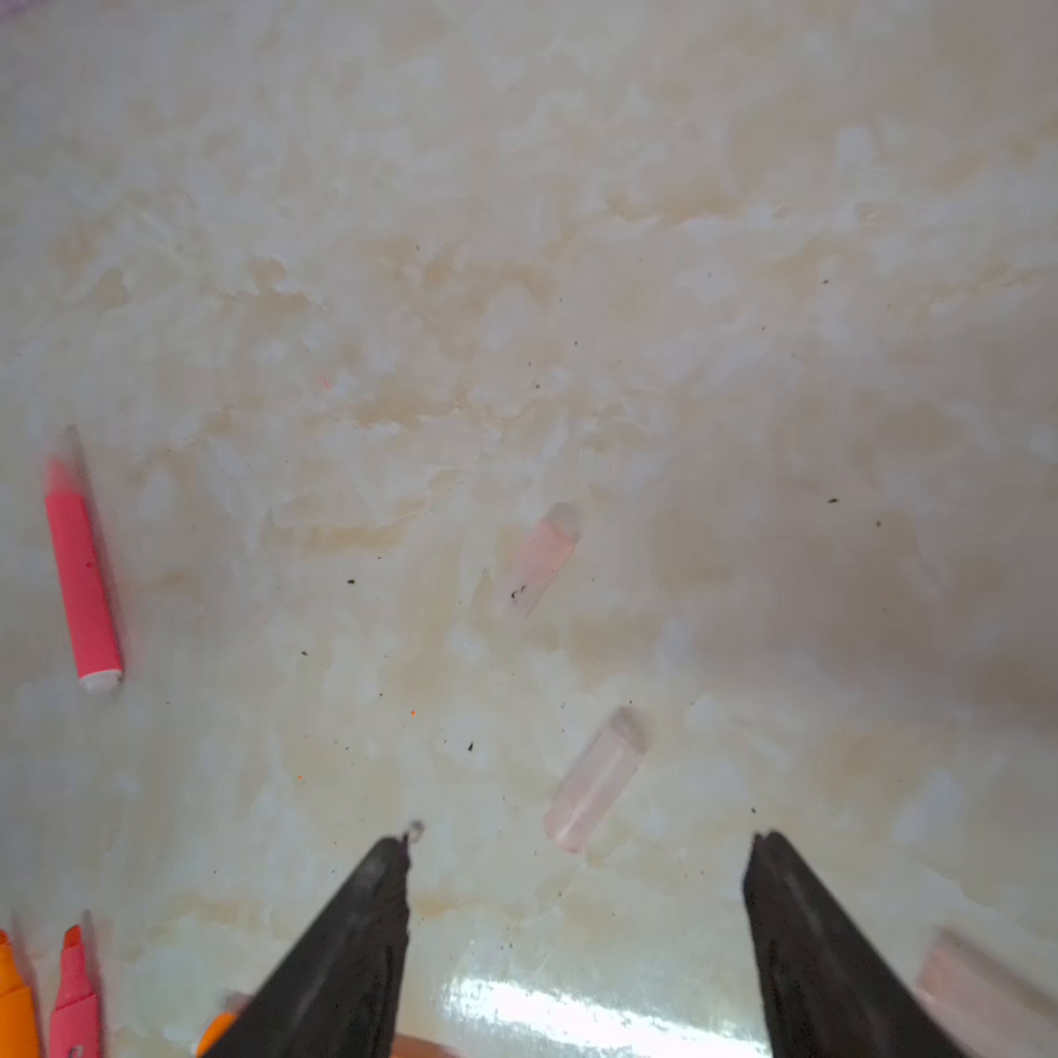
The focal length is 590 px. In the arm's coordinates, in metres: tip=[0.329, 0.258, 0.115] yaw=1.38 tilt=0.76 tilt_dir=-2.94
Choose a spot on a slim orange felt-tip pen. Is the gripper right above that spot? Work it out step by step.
Slim orange felt-tip pen: at (11, 1016)
Where the gripper would land: (677, 770)
Error right in the picture: about -0.281 m
Error up in the picture: about -0.101 m
Picture right, in the arm's axes = (cos(yaw), sin(yaw)) = (cos(1.38), sin(1.38)) = (0.190, 0.982)
Picture up, in the arm's axes = (-sin(yaw), cos(yaw)) = (-0.982, 0.190)
Move = error right * picture right + error up * picture up = -0.281 * (0.190, 0.982) + (-0.101) * (-0.982, 0.190) = (0.046, -0.295) m
Target = tip + move = (0.329, 0.258) + (0.046, -0.295) = (0.375, -0.037) m
Distance to move = sqrt(0.046^2 + (-0.295)^2) = 0.299 m
Lined up (within 0.02 m)? 0.299 >= 0.02, so no
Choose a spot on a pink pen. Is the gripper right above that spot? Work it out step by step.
Pink pen: at (76, 1023)
Where the gripper would land: (677, 770)
Error right in the picture: about -0.243 m
Error up in the picture: about -0.098 m
Picture right, in the arm's axes = (cos(yaw), sin(yaw)) = (cos(1.38), sin(1.38)) = (0.190, 0.982)
Picture up, in the arm's axes = (-sin(yaw), cos(yaw)) = (-0.982, 0.190)
Move = error right * picture right + error up * picture up = -0.243 * (0.190, 0.982) + (-0.098) * (-0.982, 0.190) = (0.050, -0.257) m
Target = tip + move = (0.329, 0.258) + (0.050, -0.257) = (0.379, 0.001) m
Distance to move = sqrt(0.050^2 + (-0.257)^2) = 0.262 m
Lined up (within 0.02 m)? 0.262 >= 0.02, so no
